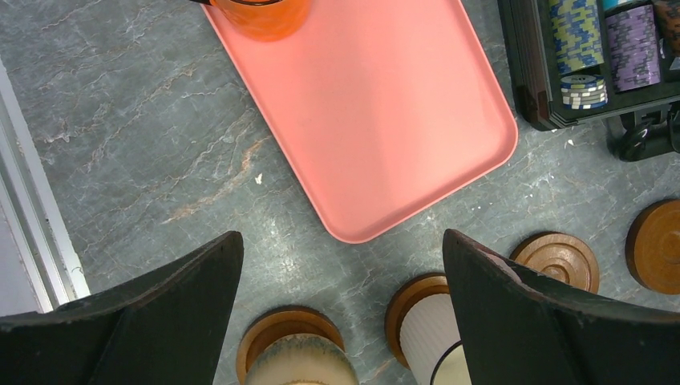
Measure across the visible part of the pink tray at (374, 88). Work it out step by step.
True span: about 22.1 cm
Opposite edges: (272, 132), (469, 22)
Span in pixels = sqrt((469 - 272)^2 + (132 - 22)^2) = 226 px
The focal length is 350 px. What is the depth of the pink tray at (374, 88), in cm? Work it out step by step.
Depth = focal length * true span / span in pixels = 350 * 22.1 / 226 = 34.2 cm
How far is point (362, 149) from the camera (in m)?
0.345
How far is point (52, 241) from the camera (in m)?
0.321
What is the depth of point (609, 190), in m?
0.384
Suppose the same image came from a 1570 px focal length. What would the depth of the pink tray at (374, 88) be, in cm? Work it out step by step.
Depth = focal length * true span / span in pixels = 1570 * 22.1 / 226 = 153.5 cm
